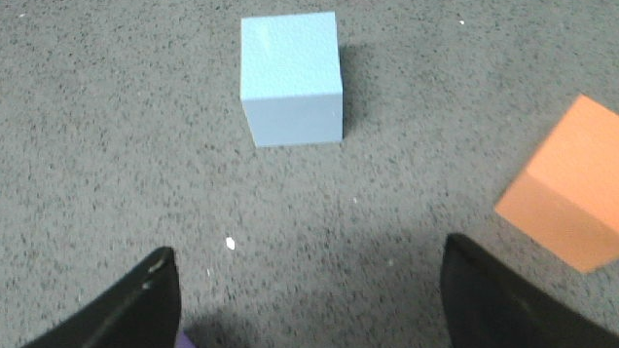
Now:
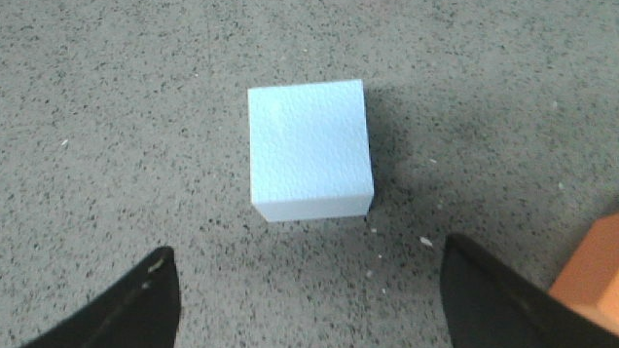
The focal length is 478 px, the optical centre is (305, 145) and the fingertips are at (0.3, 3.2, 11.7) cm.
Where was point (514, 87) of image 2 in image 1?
[468, 43]
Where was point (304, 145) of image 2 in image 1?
[285, 58]
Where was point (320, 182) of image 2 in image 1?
[297, 83]
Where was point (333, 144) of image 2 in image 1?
[309, 57]
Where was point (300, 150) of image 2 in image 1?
[282, 61]
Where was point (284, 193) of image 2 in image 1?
[267, 91]
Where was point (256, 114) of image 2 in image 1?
[247, 36]
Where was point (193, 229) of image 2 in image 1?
[190, 152]
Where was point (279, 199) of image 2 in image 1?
[263, 96]
